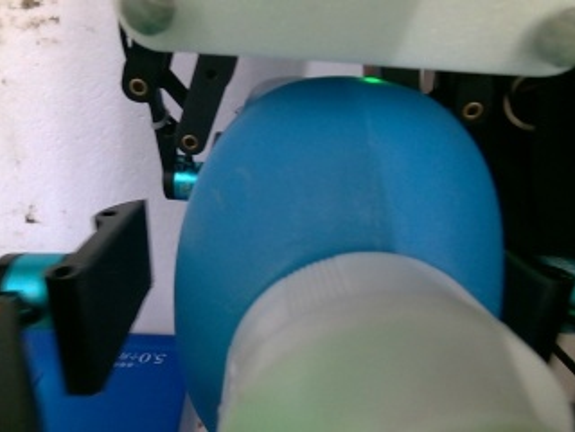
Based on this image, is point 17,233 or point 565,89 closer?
point 17,233

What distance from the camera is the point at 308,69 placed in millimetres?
245

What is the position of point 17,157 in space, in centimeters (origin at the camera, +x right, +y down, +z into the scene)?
(-17.7, -3.8, 24.0)

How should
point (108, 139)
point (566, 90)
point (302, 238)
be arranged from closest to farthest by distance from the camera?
1. point (302, 238)
2. point (108, 139)
3. point (566, 90)

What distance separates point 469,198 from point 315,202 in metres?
0.034

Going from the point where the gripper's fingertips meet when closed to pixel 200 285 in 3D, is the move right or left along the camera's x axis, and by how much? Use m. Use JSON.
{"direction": "left", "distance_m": 0.017}

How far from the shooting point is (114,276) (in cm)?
9.6

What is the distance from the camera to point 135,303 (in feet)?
0.354

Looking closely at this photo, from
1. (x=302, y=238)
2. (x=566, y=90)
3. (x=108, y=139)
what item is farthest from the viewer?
(x=566, y=90)

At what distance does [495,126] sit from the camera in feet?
1.153

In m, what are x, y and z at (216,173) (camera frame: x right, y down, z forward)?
(-0.016, -0.009, 0.085)

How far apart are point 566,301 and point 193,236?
0.082 meters

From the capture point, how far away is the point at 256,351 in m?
0.060

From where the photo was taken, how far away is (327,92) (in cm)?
9.0

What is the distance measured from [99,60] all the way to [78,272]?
19.6 cm

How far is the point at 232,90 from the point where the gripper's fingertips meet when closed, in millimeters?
158

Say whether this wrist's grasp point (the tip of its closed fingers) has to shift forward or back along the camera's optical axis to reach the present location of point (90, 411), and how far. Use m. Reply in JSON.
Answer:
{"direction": "forward", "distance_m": 0.097}

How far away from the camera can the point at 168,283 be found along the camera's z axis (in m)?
0.276

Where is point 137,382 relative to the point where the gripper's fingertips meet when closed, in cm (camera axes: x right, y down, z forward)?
(-9.3, 9.6, 12.1)

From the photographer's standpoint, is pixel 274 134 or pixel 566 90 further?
pixel 566 90

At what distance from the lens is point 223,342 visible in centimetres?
7.8

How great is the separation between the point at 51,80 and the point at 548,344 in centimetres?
27.1

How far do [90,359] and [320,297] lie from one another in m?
0.057

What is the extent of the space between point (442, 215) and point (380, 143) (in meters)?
0.019

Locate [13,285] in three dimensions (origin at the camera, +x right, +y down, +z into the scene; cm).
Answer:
(-6.3, 1.6, 8.3)

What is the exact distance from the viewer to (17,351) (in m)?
0.061

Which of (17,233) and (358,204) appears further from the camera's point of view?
(17,233)
